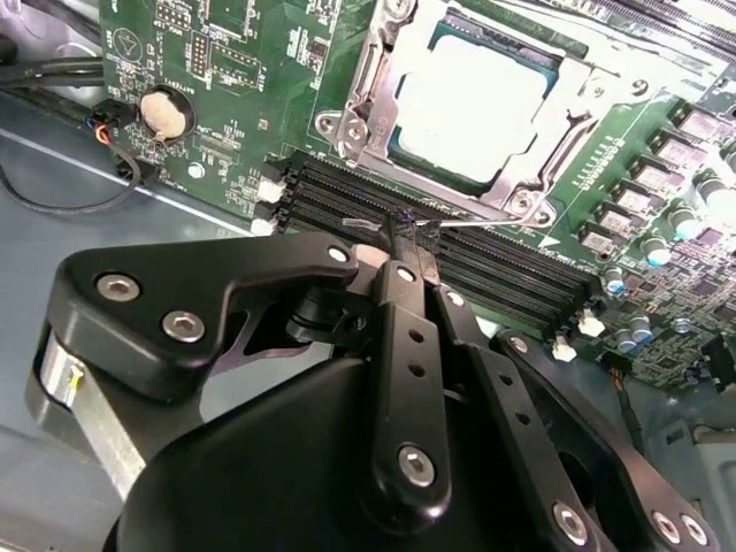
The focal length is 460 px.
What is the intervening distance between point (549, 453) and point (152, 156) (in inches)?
8.09

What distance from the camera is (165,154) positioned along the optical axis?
0.208 metres

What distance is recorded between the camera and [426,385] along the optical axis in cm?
7.9

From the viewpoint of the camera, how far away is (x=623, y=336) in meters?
0.207

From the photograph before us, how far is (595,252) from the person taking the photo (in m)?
0.189

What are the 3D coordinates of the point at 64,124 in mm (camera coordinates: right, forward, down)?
(-151, 227, -75)

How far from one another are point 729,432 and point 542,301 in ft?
0.285

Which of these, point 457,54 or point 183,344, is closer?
point 183,344

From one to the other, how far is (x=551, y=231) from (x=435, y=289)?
0.085m

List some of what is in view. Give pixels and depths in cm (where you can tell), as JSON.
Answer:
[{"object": "thin wire locking lever", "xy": [369, 221]}, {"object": "cpu cover", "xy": [385, 79], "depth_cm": 15.7}]

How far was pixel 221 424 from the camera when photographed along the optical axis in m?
0.064

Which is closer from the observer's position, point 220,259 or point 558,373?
point 220,259

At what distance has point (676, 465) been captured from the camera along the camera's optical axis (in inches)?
7.17

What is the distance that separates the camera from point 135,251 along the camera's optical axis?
80 mm

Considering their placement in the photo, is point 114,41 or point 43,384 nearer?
point 43,384

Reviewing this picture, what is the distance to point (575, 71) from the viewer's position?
142 mm

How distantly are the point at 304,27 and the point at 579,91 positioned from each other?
0.313 ft

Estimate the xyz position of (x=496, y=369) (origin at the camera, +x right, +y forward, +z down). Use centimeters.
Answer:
(2.7, 9.5, 2.0)
